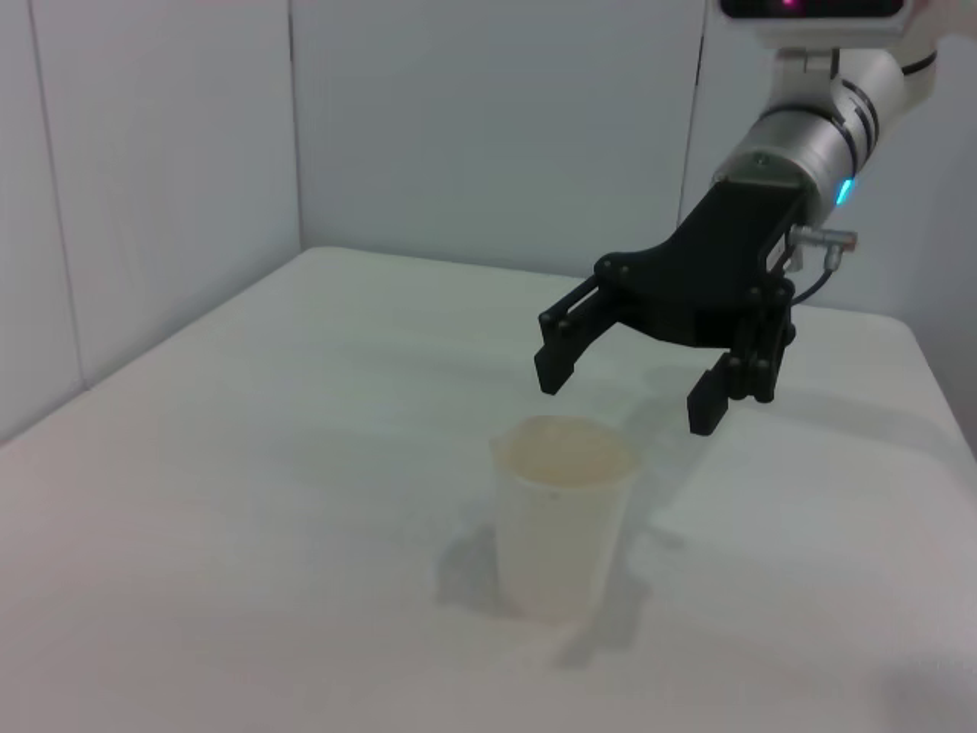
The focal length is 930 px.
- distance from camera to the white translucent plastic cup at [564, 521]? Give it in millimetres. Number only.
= 412
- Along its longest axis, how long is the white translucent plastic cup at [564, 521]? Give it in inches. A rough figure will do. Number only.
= 4
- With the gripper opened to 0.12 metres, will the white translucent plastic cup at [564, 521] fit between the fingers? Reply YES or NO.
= YES
